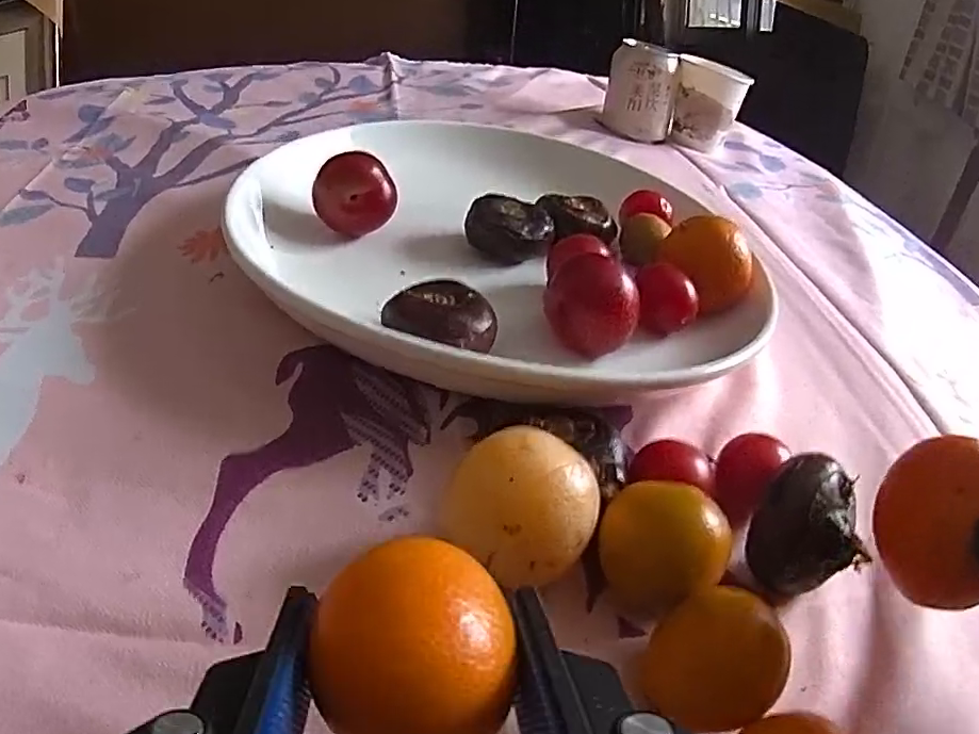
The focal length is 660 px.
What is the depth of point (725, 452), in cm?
20.2
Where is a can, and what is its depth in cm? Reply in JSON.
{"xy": [641, 87], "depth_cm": 49.5}
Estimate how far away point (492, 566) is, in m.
0.164
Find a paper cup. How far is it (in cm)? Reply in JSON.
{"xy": [712, 95], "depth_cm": 48.9}
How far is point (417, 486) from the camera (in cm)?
20.6
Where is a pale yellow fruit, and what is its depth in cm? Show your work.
Position in the image: (525, 503)
Edge pixels: (465, 456), (583, 554)
Size in the image = √((583 − 465)² + (554 − 456)²) = 153 px
True size ≈ 4.0 cm
Distance from the camera = focal length × true size / size in the image = 660 × 4.0 / 153 = 17.3 cm
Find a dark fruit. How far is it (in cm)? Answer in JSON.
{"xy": [802, 514], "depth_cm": 16.5}
